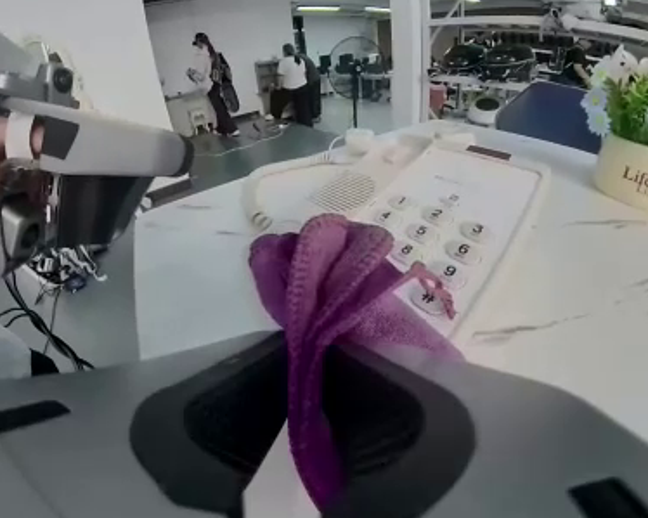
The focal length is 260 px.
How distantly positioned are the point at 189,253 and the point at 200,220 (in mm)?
62

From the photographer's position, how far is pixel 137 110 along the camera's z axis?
1.56 metres

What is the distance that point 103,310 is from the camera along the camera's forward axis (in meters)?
1.19

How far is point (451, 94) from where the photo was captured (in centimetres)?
310.1

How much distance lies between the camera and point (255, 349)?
9.1 centimetres

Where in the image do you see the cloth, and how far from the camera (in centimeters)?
(328, 278), 10.6 centimeters

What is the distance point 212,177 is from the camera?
2368 millimetres

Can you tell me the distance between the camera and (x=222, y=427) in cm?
7.2

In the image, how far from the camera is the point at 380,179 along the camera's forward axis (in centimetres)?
21.3

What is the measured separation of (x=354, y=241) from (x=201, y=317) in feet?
0.46

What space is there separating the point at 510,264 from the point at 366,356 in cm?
10.7

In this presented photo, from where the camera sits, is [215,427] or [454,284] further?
[454,284]

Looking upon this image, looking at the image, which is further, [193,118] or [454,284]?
[193,118]

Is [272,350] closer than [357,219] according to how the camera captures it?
Yes

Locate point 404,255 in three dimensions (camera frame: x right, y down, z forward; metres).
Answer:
(0.049, -0.001, 0.158)

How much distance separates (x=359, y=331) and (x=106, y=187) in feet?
0.50

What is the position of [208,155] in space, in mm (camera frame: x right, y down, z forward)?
(-1450, -1260, 2909)

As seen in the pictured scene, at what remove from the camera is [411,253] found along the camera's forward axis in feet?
0.52
